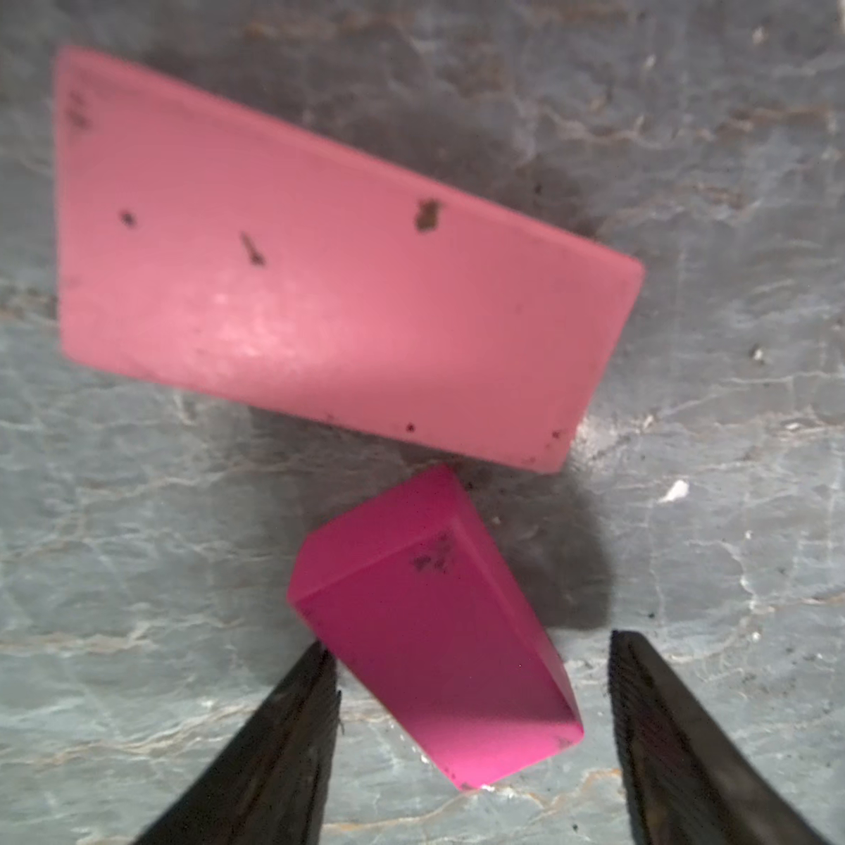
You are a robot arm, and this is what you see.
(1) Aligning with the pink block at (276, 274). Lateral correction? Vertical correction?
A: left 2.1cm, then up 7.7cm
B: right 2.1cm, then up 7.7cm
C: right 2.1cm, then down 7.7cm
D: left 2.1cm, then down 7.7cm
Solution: A: left 2.1cm, then up 7.7cm
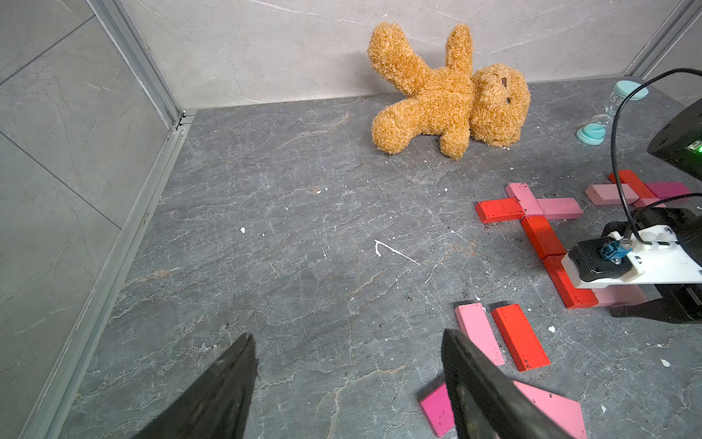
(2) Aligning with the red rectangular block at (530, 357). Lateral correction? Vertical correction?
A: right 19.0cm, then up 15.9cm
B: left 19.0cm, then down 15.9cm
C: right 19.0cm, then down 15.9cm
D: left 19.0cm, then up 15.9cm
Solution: C: right 19.0cm, then down 15.9cm
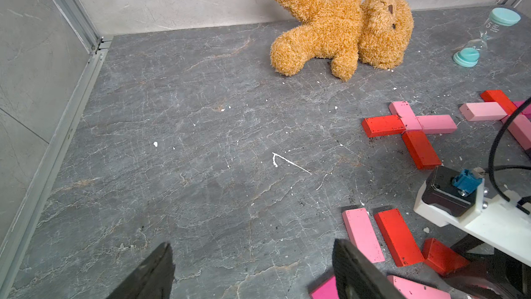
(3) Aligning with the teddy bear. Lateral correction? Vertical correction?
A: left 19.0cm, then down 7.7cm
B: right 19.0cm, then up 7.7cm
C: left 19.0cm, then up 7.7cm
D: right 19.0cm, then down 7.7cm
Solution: B: right 19.0cm, then up 7.7cm
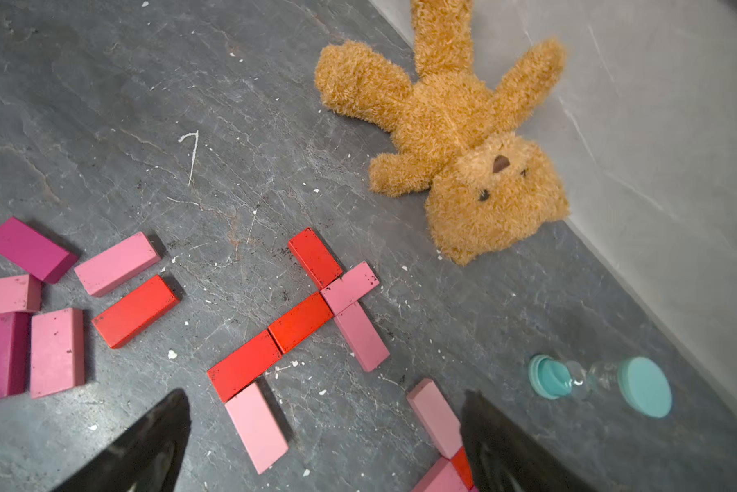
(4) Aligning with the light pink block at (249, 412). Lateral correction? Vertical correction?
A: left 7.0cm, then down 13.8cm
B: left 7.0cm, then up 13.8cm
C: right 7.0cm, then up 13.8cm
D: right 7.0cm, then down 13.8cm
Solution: A: left 7.0cm, then down 13.8cm
